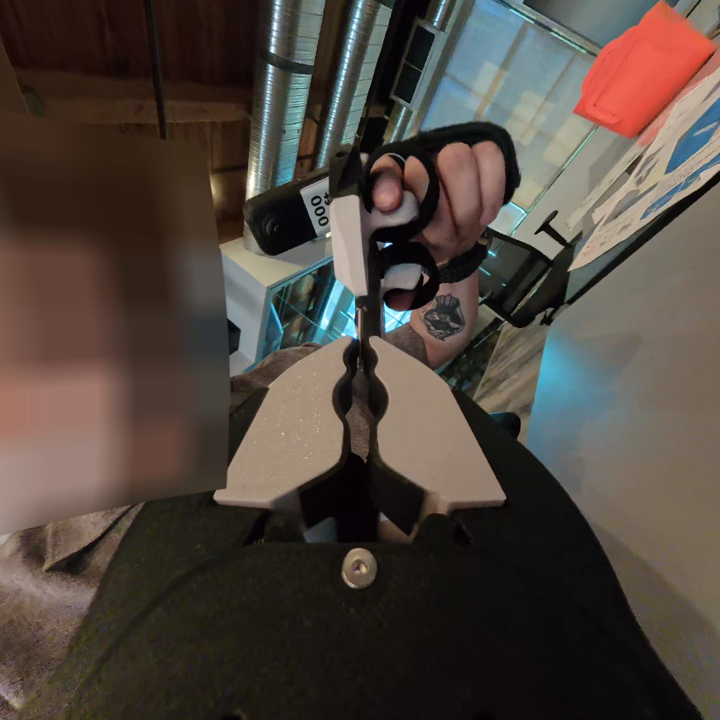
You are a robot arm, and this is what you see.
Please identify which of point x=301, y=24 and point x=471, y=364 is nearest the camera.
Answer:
Point x=301, y=24
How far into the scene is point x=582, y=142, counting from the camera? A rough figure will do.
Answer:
About 3.6 m
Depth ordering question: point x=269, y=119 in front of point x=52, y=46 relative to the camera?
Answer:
No
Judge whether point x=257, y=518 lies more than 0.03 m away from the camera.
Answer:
Yes
